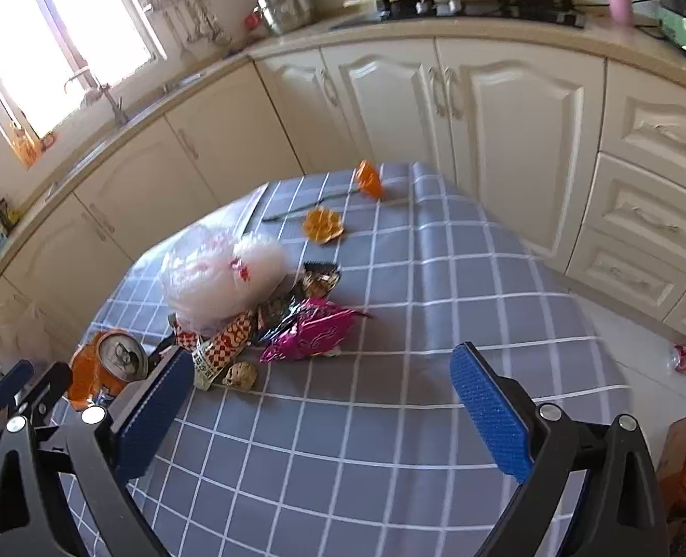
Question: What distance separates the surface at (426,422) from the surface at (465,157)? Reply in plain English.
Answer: I get 0.820 m.

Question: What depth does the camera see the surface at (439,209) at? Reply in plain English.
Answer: Close to 0.278 m.

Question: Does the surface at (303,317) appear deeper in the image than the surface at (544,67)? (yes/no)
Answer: No

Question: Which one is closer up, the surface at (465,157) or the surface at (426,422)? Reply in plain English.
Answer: The surface at (426,422), I think.

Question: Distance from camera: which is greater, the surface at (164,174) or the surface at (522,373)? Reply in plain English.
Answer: I'd go with the surface at (164,174).

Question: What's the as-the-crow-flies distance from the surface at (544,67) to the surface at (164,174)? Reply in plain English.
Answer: approx 1.217 m

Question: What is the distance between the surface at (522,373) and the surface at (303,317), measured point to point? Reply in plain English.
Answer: Just about 0.146 m.

